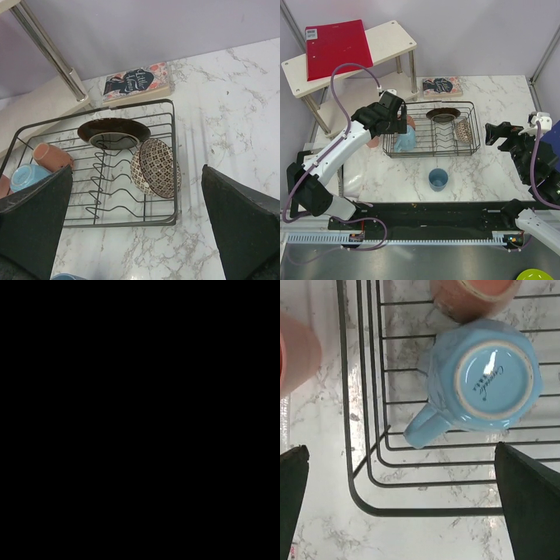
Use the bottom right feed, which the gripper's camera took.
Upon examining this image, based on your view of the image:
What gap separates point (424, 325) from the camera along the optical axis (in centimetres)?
31.4

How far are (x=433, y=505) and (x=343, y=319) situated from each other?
22.6 centimetres

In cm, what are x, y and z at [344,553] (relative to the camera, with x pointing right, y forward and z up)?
(-8.6, 36.5, -15.1)

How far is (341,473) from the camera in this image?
345 mm

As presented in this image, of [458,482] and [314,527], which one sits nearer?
[458,482]

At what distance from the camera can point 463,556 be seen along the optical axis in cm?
36.8

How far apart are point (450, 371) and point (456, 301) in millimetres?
66

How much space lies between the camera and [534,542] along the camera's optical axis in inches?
4.23

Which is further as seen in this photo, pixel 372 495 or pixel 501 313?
pixel 372 495

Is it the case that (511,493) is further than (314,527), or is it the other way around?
(314,527)

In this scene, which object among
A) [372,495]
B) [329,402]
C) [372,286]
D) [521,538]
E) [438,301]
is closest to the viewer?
[521,538]

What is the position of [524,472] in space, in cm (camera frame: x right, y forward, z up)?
(3.6, 11.5, -1.8)

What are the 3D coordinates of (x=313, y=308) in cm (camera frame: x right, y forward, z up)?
(-10.4, 30.8, 10.9)

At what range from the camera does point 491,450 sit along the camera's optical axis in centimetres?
34.3

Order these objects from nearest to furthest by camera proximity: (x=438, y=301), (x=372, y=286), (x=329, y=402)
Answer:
1. (x=438, y=301)
2. (x=372, y=286)
3. (x=329, y=402)

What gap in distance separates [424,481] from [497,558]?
12.3cm

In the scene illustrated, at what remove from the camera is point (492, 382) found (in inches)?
7.69

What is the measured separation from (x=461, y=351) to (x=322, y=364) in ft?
0.587

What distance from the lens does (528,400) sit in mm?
196

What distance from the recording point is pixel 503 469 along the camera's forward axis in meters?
0.138

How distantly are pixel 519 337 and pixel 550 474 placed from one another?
0.355ft

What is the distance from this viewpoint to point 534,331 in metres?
0.316

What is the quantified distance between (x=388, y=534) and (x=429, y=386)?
0.694 ft
